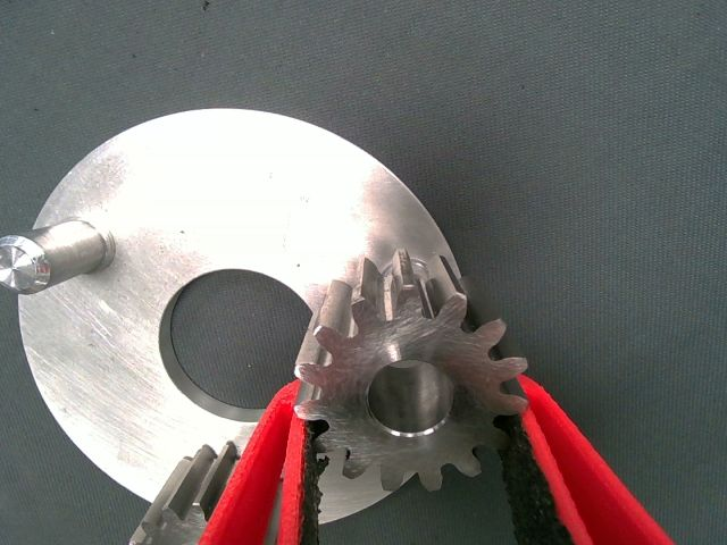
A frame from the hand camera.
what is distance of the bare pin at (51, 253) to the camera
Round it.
10 centimeters.
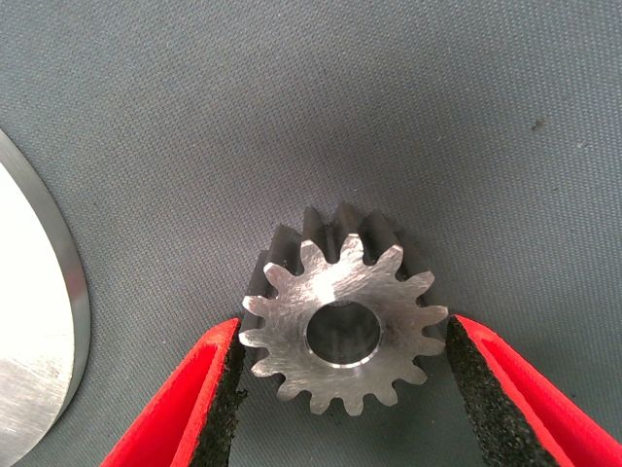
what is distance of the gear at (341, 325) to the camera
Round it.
9 centimeters.
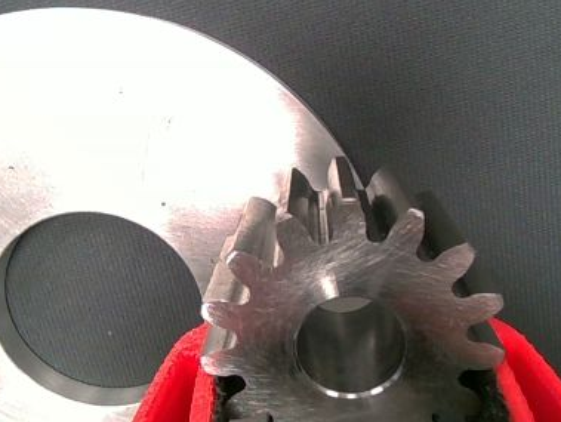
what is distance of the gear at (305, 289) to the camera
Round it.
7 centimeters.
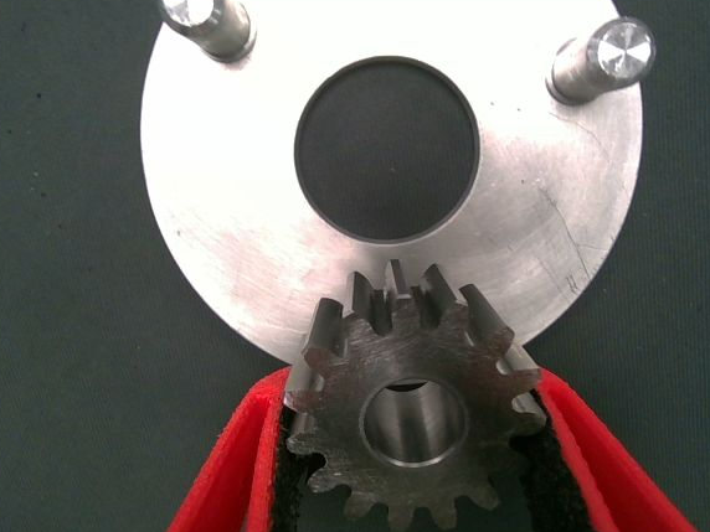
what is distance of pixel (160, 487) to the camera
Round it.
16 centimeters.
